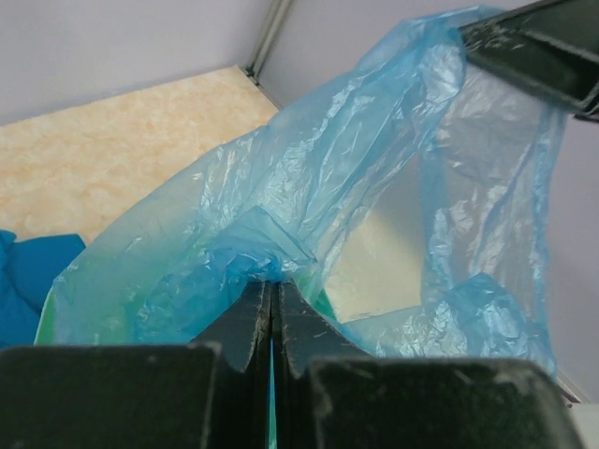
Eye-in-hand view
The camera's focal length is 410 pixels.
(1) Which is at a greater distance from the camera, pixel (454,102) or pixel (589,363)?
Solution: Pixel (589,363).
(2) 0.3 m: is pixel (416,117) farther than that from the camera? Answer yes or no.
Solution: No.
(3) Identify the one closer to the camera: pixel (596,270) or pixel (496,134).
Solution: Pixel (496,134).
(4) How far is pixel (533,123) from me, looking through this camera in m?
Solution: Roughly 0.237 m.
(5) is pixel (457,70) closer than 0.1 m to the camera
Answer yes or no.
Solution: No.
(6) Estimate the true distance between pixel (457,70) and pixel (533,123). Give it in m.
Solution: Roughly 0.053 m.
